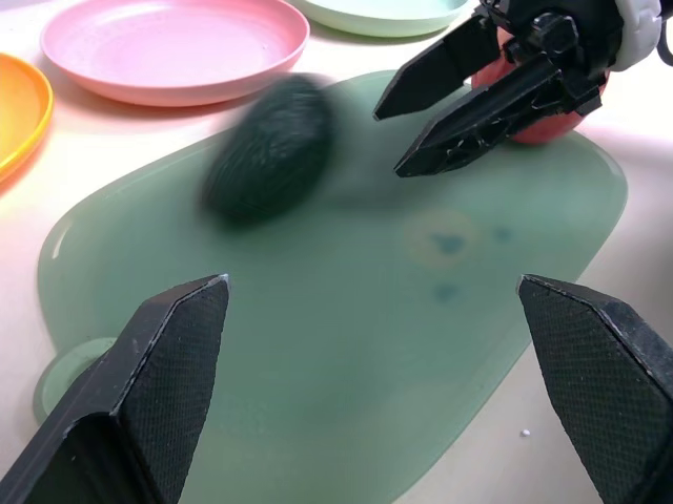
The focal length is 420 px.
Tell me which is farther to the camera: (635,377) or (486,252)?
(486,252)

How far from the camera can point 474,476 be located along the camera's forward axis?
0.136m

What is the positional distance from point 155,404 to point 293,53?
0.944 feet

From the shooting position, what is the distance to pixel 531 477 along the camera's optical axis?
5.35 inches

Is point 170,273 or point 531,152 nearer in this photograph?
point 170,273

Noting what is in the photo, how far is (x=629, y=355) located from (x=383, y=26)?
1.205 feet

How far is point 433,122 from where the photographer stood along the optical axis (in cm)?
17.4

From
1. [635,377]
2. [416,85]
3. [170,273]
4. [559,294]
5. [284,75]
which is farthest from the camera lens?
[284,75]

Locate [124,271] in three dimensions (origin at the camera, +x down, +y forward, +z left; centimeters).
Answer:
(0.8, 18.6, 9.5)

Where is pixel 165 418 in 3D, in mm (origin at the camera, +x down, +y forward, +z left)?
(27, 67, 28)

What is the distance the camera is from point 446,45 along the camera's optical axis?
0.723ft

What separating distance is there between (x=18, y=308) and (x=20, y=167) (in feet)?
0.346

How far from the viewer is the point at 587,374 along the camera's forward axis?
75mm

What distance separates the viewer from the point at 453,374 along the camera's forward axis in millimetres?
159

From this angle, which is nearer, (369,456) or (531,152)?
(369,456)

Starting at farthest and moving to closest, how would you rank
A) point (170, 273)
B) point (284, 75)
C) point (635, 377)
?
point (284, 75) > point (170, 273) > point (635, 377)

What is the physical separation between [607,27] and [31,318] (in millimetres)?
259

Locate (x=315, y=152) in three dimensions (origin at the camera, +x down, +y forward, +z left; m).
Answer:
(-0.059, 0.243, 0.012)

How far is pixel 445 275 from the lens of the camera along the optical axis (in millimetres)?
192

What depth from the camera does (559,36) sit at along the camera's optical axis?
164 millimetres

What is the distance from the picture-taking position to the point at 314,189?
224 mm

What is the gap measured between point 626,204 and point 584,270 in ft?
0.221

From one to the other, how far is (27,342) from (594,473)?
189mm
